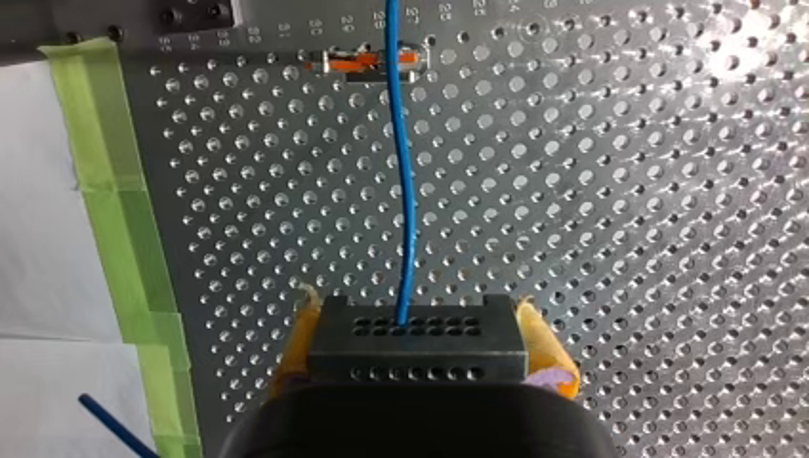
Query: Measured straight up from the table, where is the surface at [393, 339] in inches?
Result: 10.6 inches
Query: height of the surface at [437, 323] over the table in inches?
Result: 10.4 inches
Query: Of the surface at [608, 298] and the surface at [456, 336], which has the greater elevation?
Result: the surface at [456, 336]
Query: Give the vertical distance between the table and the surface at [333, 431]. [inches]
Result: 11.9 inches
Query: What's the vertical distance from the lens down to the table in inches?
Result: 14.4 inches
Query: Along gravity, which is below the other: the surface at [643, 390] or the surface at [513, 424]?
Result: the surface at [643, 390]
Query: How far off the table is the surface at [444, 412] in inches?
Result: 11.6 inches
